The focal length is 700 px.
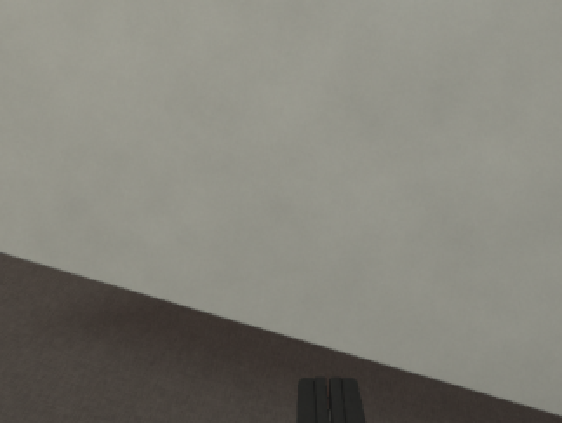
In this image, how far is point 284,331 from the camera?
39.7cm

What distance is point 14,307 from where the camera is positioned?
684 mm

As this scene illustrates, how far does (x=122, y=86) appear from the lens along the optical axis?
35.6cm

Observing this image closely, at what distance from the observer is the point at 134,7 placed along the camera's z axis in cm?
34.0

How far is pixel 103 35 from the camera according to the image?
0.347 m

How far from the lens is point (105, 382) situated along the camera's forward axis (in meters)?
0.622

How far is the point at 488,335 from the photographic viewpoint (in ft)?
1.260

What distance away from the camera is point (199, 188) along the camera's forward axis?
372 mm
